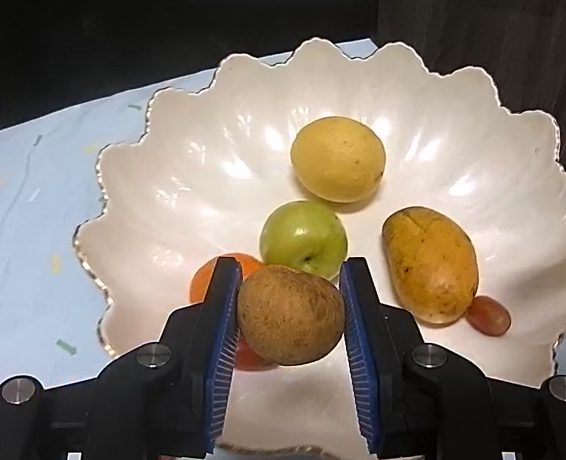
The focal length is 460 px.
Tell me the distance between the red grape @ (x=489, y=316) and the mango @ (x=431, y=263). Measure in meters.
Just about 0.043 meters.

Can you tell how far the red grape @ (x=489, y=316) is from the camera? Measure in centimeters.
21.9 centimeters, roughly.

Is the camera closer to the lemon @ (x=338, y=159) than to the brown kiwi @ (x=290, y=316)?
no

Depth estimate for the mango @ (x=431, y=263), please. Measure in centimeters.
The mango @ (x=431, y=263) sits about 22.6 centimeters away.

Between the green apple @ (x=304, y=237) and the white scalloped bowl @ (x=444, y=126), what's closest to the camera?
Should be the green apple.

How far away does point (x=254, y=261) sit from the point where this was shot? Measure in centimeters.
Maybe 22.8 centimeters.

